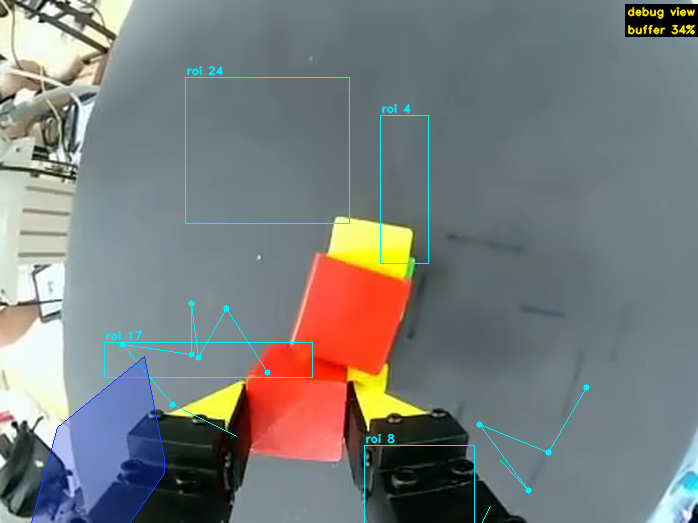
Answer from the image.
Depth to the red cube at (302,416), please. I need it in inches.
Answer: 3.7
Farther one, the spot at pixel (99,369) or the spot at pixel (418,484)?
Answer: spot at pixel (99,369)
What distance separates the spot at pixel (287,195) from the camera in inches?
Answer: 8.8
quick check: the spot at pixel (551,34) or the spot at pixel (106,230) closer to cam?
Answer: spot at pixel (551,34)
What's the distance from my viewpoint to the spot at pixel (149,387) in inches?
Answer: 9.7
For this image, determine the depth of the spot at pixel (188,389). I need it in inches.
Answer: 9.4
